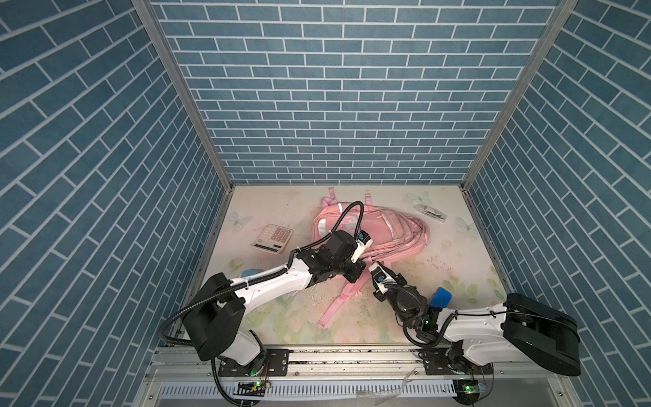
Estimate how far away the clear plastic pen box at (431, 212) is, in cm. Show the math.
Physical size ≈ 13.6 cm
Edges: (417, 205), (445, 219)
Size in the image = √((445 - 417)² + (219 - 205)²) = 31 px
Focal length ≈ 250 px
Depth = focal length · physical size / size in the image = 250 · 13.6 / 31 = 109.7 cm
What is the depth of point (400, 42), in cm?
79.1
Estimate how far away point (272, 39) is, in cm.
78.7
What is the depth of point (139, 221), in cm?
70.8
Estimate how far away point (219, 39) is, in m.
0.787
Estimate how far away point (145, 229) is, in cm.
72.5
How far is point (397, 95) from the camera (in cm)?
92.2
